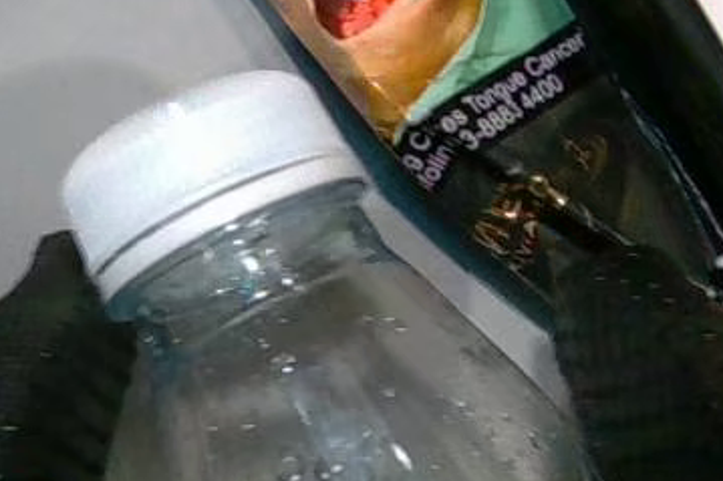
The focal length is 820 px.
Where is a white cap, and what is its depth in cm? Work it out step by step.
Pixel: (242, 143)
Edge pixels: (72, 229), (322, 113)
Size in the image = √((322 - 72)² + (229 - 113)²) = 276 px
True size ≈ 2.9 cm
Depth = focal length × true size / size in the image = 820 × 2.9 / 276 = 8.6 cm
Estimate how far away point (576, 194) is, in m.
0.108
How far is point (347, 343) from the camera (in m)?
0.081
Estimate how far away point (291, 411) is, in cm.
7.8
